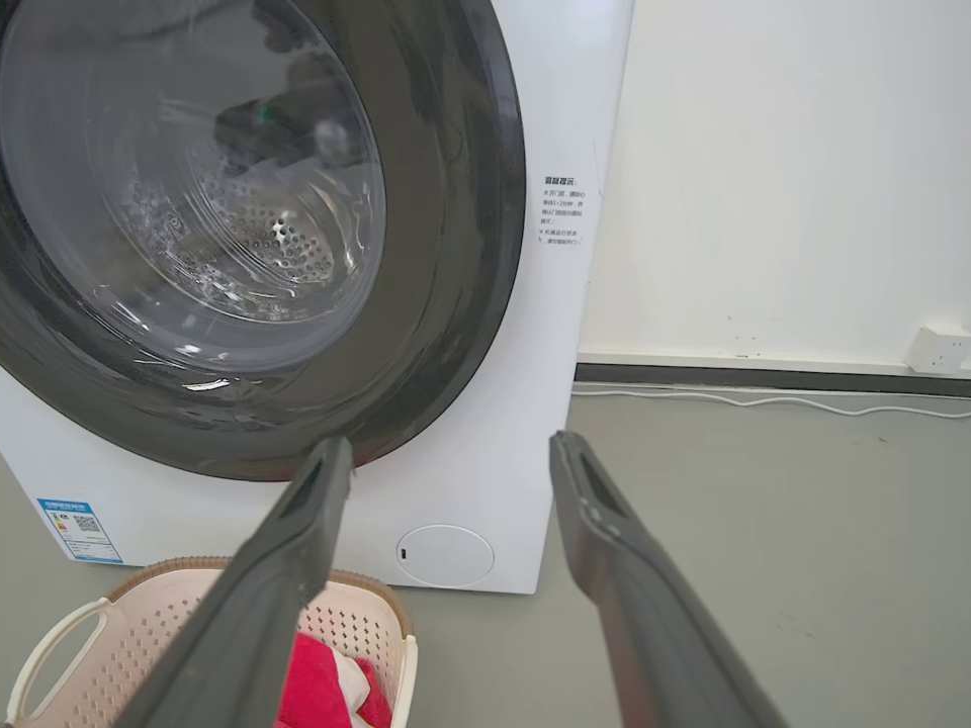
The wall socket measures 127 mm across.
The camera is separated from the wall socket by 1143 mm.
